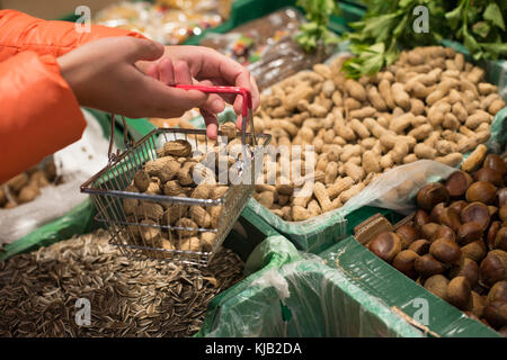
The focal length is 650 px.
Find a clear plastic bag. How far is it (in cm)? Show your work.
Location: (399, 187)
Edges: (341, 210), (454, 168)
Span in the image = √((454 - 341)² + (210 - 168)²) = 121 px
Physical span ≈ 13.9 cm
Distance from the camera = focal length × physical span / span in the image = 650 × 13.9 / 121 = 74.7 cm
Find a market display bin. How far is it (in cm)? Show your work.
Location: (298, 300)
Edges: (216, 296), (424, 334)
Span in the image = √((424 - 216)² + (334 - 296)²) = 211 px
Physical span ≈ 20.4 cm
Distance from the camera = focal length × physical span / span in the image = 650 × 20.4 / 211 = 62.8 cm
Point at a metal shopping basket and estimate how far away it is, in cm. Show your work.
Location: (165, 209)
Edges: (110, 232), (268, 135)
Span in the image = √((268 - 110)² + (232 - 135)²) = 185 px
Physical span ≈ 17.4 cm
Distance from the camera = focal length × physical span / span in the image = 650 × 17.4 / 185 = 61.1 cm
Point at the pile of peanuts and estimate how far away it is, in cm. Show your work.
Location: (170, 212)
Edges: (169, 255), (176, 140)
Span in the image = √((176 - 169)² + (255 - 140)²) = 115 px
Physical span ≈ 10.9 cm
Distance from the camera = focal length × physical span / span in the image = 650 × 10.9 / 115 = 61.6 cm
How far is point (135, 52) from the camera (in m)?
0.523
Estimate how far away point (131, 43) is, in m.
0.521
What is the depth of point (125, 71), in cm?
51.4
